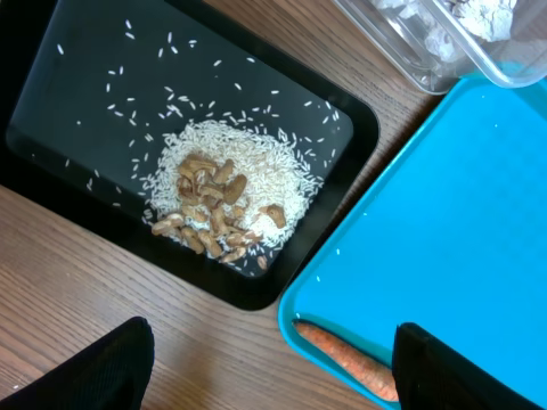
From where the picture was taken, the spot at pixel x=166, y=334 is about 0.35 m away.
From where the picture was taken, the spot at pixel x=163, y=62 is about 0.29 m away.
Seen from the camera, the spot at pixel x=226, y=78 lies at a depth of 0.29 m.
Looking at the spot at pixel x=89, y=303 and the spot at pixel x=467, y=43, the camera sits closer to the spot at pixel x=467, y=43.
